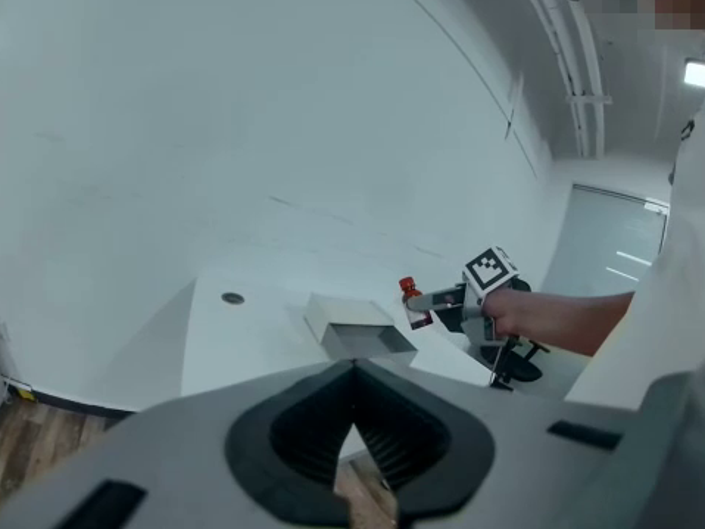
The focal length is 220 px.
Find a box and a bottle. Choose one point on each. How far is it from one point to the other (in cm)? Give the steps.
Box: at (362, 338), depth ~ 60.3 cm
Bottle: at (418, 317), depth ~ 39.9 cm
Offset across the image ~ 15.1 cm
Depth offset = 60.3 - 39.9 = 20.4 cm
Total distance = sqrt(offset across the image**2 + depth offset**2) = sqrt(15.1**2 + 20.4**2) = 25.4 cm
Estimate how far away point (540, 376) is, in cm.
142.2
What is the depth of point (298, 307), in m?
0.654
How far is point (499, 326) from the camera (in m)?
0.315
